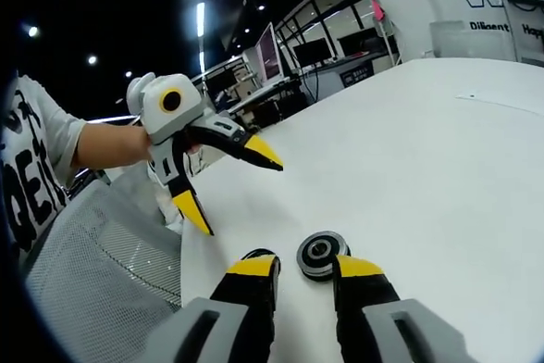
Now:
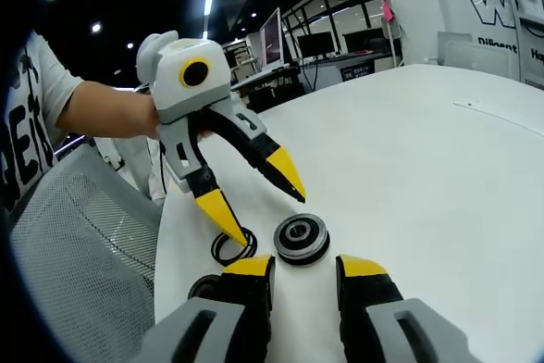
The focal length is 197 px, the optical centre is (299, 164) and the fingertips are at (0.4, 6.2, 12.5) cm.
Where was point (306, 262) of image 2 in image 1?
[328, 278]
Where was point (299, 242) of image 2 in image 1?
[321, 259]
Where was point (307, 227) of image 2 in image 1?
[328, 244]
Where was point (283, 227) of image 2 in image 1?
[305, 246]
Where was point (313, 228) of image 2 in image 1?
[333, 245]
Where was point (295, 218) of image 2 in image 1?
[315, 236]
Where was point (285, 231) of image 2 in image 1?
[307, 250]
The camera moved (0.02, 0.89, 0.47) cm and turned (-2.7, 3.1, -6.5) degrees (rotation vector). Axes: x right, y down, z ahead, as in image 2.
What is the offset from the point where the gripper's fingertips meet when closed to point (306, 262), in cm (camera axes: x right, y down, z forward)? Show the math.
Same point in image 1: (328, 278)
Lens distortion: too large to triangulate
Estimated depth ≈ 13.3 cm
Right of the camera ≈ 0.5 cm
Down from the camera ≈ 7.3 cm
From the fingertips = (right, down, depth) - fingertips = (0.5, 7.3, 13.3) - (0.4, 6.2, 12.5) = (0.1, 1.1, 0.8) cm
If I closed now, would that point be between the fingertips? maybe
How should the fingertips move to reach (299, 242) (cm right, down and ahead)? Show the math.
Same point in image 1: (321, 259)
Lens distortion: small
Without the rotation = (321, 259) rotated by (2.7, -3.1, 6.5) degrees = (300, 249)
Disparity in y = 249 - 242 = 7 px, too small to triangulate
Estimated depth ≈ 13.5 cm
Right of the camera ≈ 0.0 cm
Down from the camera ≈ 5.6 cm
From the fingertips = (right, down, depth) - fingertips = (0.0, 5.6, 13.5) - (0.4, 6.2, 12.5) = (-0.4, -0.6, 1.0) cm
If I closed now, would that point be between the fingertips? maybe
